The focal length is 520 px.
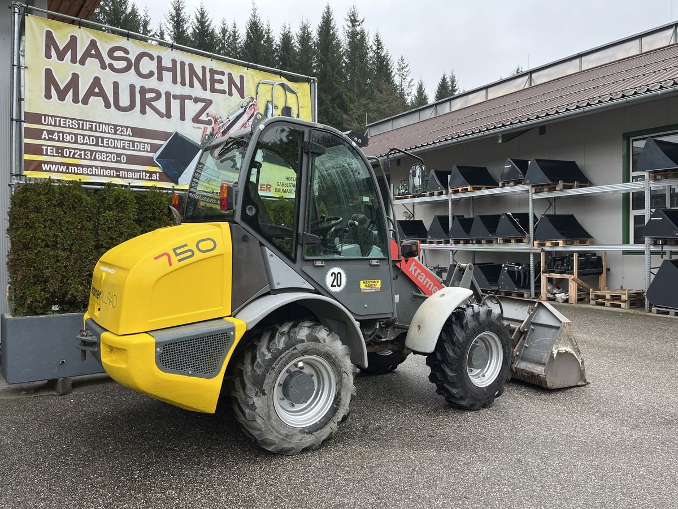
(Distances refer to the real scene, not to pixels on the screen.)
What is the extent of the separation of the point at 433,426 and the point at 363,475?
1.05m

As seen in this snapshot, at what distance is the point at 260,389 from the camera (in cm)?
348

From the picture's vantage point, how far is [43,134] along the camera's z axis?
589 cm

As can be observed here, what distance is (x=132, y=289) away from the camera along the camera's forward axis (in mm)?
3152

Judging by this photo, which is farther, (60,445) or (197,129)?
(197,129)

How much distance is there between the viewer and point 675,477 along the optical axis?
340cm

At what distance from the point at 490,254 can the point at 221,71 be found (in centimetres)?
923

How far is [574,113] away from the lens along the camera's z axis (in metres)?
10.5

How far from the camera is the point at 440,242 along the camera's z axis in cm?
1416

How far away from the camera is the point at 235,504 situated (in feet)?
10.1

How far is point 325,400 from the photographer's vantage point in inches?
151

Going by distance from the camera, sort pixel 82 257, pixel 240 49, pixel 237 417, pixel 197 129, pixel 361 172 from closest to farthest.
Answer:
pixel 237 417 → pixel 361 172 → pixel 82 257 → pixel 197 129 → pixel 240 49

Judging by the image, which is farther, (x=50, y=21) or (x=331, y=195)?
(x=50, y=21)

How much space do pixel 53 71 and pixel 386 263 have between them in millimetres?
4537

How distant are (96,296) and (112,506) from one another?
1437 millimetres

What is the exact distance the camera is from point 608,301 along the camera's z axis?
10.4 m

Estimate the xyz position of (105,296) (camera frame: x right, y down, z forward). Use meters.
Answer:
(-1.55, 0.28, 3.49)

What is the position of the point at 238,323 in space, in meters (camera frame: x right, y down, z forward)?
(-0.65, 0.44, 3.40)

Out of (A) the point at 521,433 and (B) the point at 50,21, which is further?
(B) the point at 50,21

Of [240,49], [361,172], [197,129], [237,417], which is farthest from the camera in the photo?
[240,49]

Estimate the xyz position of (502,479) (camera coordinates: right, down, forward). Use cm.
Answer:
(105, 144, 336)

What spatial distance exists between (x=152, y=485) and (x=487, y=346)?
3004 mm

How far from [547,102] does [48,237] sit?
38.6ft
